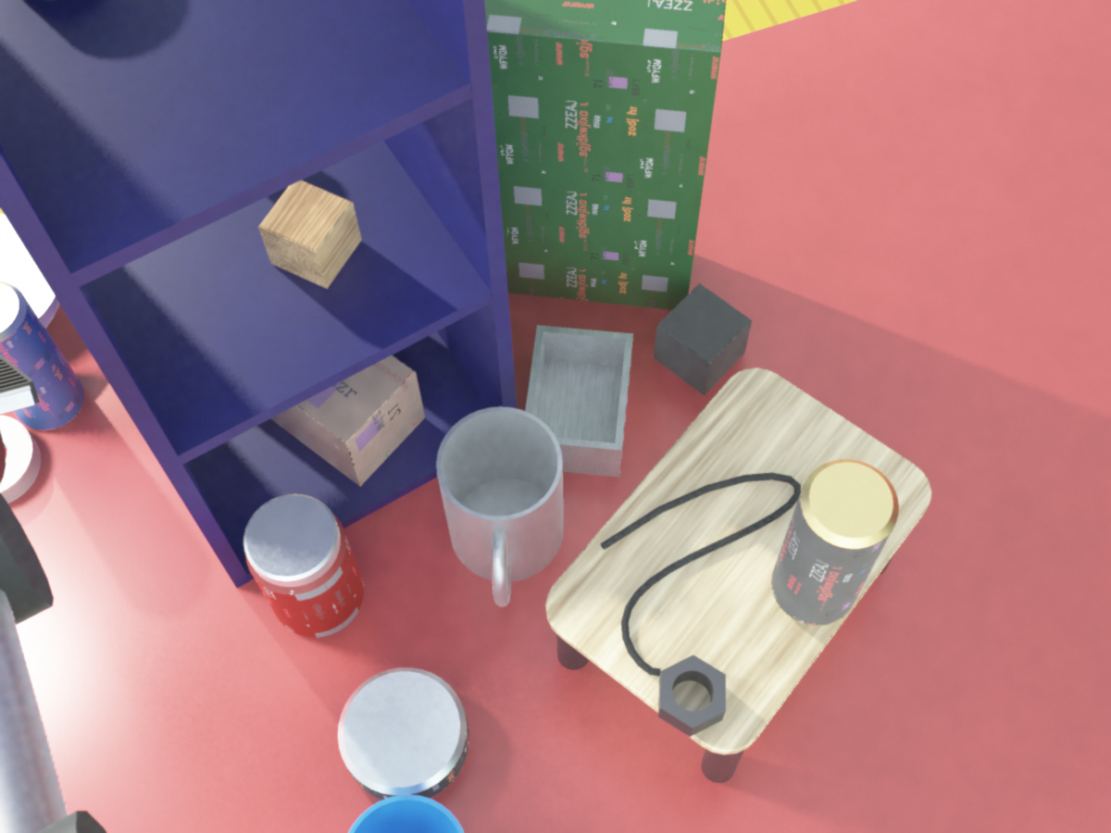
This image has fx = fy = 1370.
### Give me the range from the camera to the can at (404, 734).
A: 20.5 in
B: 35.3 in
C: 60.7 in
B

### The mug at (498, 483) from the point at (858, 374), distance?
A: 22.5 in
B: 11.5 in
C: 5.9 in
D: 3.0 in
B

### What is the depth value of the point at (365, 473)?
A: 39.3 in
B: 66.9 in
A

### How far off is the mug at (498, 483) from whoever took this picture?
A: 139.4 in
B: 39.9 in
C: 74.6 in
B

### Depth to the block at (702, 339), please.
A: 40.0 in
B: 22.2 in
A

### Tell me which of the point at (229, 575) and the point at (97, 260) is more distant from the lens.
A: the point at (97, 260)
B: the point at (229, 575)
B

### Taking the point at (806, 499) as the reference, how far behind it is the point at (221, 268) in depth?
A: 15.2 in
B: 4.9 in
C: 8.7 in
B

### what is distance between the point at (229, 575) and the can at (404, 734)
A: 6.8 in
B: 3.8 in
A

